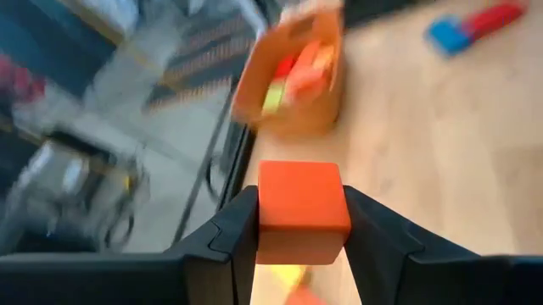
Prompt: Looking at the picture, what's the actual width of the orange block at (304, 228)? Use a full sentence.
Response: From the image, the width of the orange block at (304, 228) is estimated at 3.0 centimetres.

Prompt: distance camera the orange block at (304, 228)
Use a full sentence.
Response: Relative to the camera, the orange block at (304, 228) sits at a depth of 8.6 centimetres.

